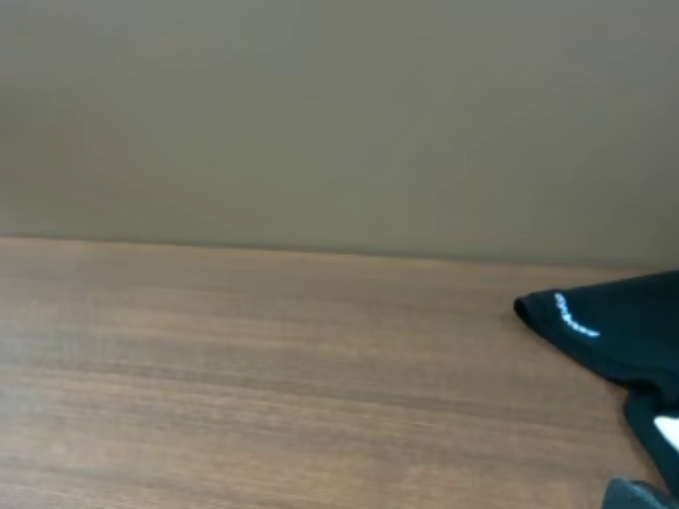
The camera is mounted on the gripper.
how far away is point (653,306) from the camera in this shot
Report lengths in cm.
52.0 cm
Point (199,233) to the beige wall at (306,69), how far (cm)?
20.0 cm
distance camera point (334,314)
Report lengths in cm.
53.5 cm
